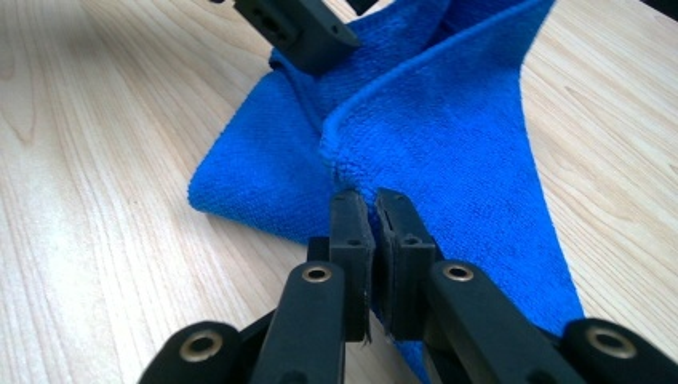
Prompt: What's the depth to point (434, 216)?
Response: 14.7 centimeters.

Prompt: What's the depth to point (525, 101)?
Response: 22.0 centimeters.

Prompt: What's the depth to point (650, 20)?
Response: 30.4 centimeters.

